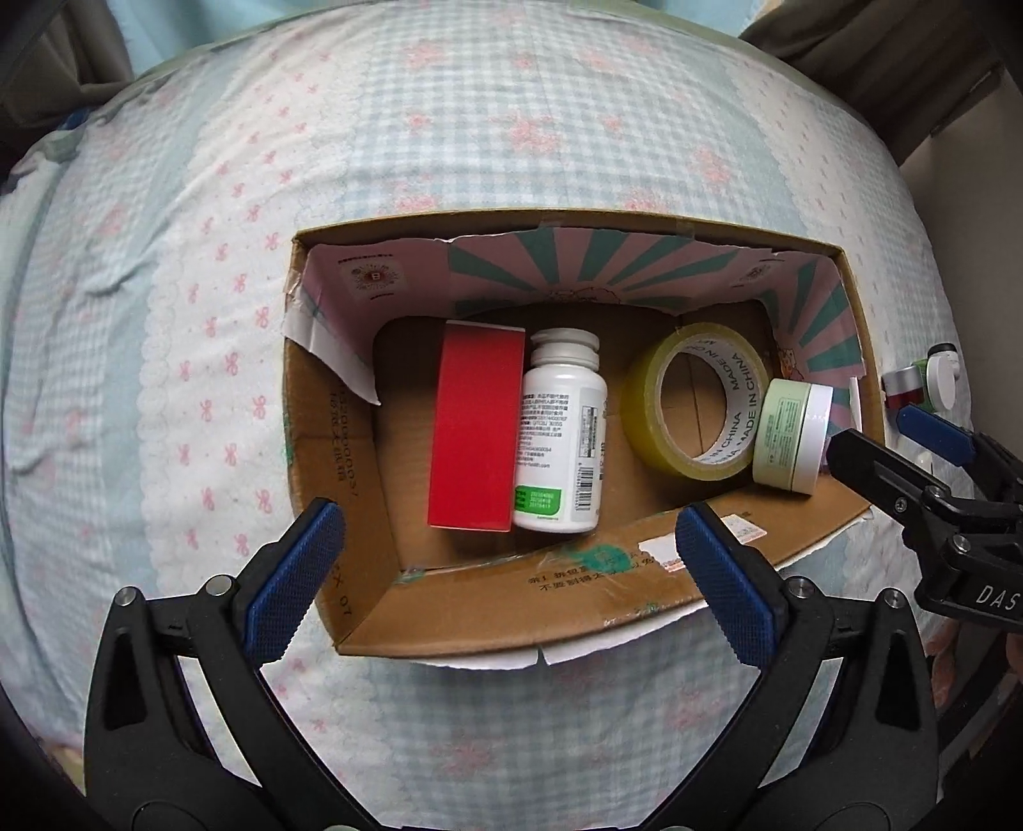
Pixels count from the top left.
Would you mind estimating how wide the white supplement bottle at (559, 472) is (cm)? Close to 4.4 centimetres.
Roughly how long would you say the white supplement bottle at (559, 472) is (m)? It's 0.105 metres long.
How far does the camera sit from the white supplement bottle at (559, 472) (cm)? 18.8 centimetres.
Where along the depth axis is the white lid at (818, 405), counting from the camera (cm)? 17.5 centimetres or so.
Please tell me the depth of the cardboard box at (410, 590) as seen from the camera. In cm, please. Close to 17.4 centimetres.
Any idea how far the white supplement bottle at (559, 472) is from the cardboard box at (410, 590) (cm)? Around 9.6 centimetres, point to point.
